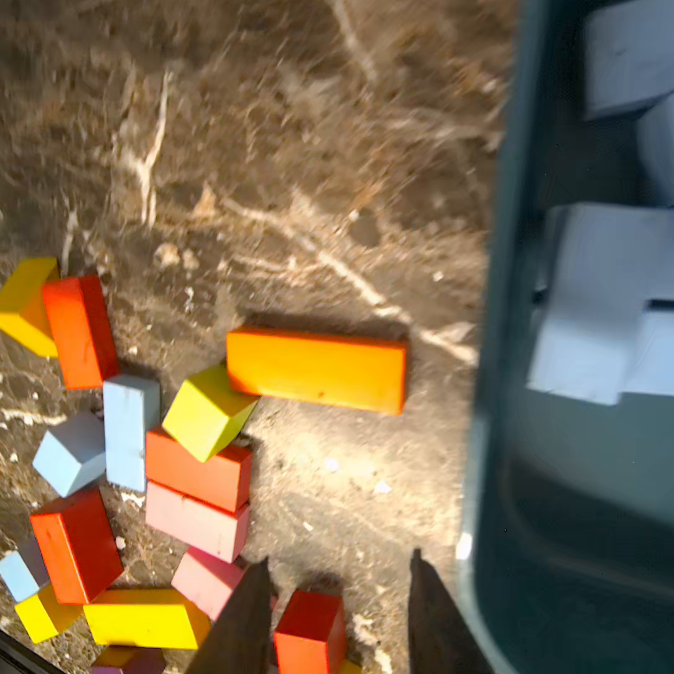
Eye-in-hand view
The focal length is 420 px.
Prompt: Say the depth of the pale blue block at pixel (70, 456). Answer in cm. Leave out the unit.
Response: 24.1

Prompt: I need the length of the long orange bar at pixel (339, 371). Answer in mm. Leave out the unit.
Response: 89

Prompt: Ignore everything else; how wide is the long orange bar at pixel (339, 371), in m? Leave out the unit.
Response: 0.031

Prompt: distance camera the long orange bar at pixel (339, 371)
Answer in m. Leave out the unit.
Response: 0.193

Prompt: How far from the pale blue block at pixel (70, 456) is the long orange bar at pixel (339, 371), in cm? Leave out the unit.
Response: 16.9

